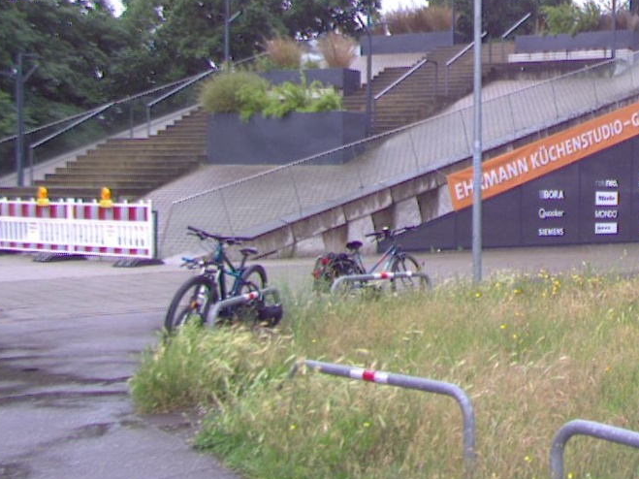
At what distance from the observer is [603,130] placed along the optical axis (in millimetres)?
23648

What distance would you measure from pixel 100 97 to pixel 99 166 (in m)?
22.4

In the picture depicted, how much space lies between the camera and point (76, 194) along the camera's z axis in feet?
74.2

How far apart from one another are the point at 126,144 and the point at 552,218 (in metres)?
11.3

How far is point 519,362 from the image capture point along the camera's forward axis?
253 inches

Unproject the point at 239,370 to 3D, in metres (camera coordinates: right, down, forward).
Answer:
(-0.52, 0.88, 7.05)

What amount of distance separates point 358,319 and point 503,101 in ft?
59.2

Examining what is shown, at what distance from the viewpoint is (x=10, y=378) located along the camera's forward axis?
7.75m

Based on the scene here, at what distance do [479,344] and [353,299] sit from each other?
284 cm

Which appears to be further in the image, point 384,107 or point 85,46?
point 85,46

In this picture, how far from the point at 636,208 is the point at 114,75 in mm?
30037

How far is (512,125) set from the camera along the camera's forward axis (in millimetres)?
23313

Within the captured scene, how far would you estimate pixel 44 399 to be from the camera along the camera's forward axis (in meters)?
6.99

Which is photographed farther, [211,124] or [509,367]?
[211,124]

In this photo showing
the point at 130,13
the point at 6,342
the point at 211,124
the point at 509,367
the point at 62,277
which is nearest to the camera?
the point at 509,367

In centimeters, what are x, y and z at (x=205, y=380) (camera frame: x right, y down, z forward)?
(-72, 91, 684)

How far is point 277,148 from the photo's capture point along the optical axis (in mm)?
23708

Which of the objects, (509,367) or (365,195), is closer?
(509,367)

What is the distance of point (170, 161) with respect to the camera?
2481 cm

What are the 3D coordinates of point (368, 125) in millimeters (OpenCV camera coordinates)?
(1304, -2812, 24950)

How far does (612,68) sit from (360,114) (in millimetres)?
8547

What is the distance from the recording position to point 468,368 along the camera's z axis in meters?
6.82

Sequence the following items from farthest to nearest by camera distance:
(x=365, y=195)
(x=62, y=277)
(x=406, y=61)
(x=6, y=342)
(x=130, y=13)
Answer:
1. (x=130, y=13)
2. (x=406, y=61)
3. (x=365, y=195)
4. (x=62, y=277)
5. (x=6, y=342)
